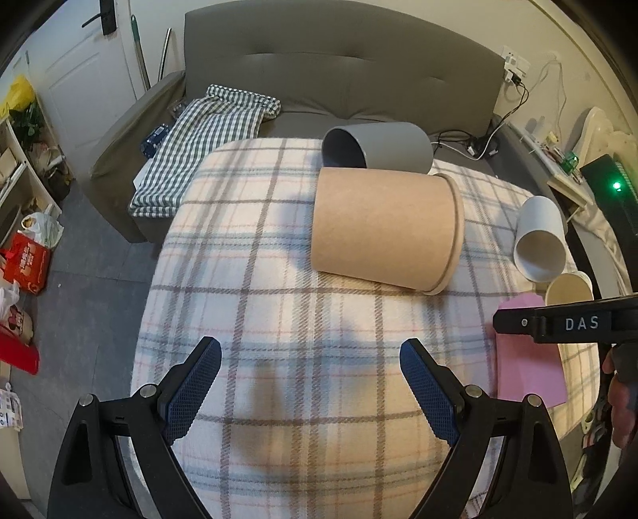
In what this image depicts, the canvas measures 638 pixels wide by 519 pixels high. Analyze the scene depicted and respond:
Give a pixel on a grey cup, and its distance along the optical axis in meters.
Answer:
(379, 146), 0.177 meters

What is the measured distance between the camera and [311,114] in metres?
0.700

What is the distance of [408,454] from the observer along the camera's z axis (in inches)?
4.81

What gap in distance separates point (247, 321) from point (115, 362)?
78.1 cm

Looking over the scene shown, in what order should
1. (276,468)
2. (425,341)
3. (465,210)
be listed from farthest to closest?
1. (465,210)
2. (425,341)
3. (276,468)

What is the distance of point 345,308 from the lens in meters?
0.173

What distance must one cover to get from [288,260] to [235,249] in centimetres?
4.4

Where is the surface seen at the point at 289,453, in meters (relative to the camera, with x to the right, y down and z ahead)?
(-0.013, 0.112, 0.122)

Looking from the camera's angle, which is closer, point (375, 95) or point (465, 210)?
point (465, 210)

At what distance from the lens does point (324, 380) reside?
0.483ft

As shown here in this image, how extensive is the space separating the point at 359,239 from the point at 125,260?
972 millimetres

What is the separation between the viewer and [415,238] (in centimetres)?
12.5

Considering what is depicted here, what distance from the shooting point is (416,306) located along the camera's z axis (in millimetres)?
178

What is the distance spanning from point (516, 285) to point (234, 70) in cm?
90.7

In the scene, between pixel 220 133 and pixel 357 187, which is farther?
pixel 220 133

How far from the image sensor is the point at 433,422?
69 millimetres

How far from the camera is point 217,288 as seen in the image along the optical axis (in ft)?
0.566

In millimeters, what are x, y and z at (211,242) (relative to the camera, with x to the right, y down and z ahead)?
(-82, -26, 192)

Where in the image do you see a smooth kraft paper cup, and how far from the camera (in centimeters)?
(383, 228), 12.7 centimeters
